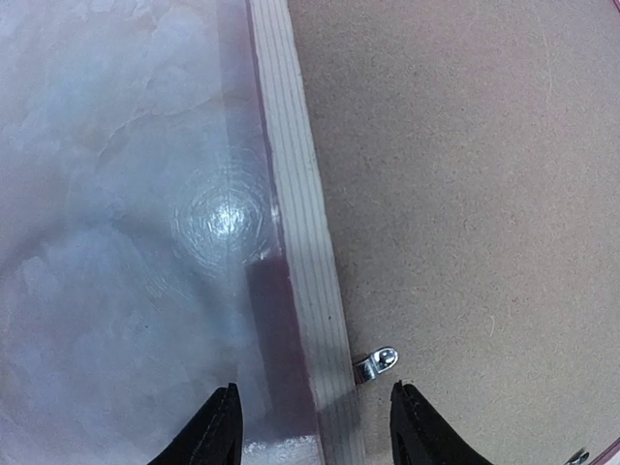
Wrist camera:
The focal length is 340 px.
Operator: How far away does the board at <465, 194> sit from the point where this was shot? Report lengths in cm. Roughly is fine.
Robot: Around 12 cm.
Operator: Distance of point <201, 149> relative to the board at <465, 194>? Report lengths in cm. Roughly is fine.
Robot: My estimate is 10 cm.
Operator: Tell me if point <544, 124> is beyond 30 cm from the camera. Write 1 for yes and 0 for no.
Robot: 0
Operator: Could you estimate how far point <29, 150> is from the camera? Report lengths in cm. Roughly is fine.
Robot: Roughly 11 cm from the viewpoint.
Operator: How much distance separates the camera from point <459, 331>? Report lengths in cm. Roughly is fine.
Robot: It's 12 cm away.
